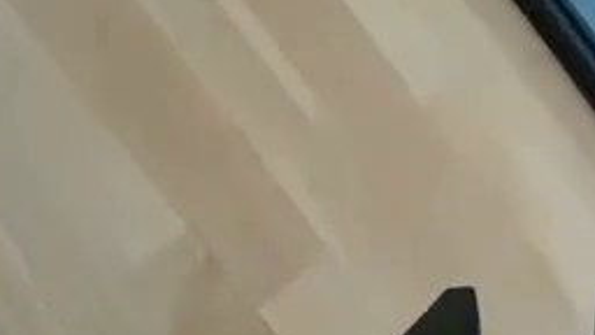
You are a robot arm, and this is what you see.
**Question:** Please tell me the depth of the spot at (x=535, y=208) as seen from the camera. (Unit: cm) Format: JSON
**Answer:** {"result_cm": 41.5}

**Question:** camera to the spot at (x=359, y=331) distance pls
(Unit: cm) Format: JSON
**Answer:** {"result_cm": 36.7}

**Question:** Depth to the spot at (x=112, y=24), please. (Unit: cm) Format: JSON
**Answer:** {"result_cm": 38.0}

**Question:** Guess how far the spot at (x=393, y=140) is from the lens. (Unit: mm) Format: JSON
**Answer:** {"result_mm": 403}

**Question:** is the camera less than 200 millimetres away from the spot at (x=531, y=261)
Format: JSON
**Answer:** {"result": false}

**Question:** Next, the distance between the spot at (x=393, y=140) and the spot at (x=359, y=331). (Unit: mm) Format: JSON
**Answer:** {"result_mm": 103}

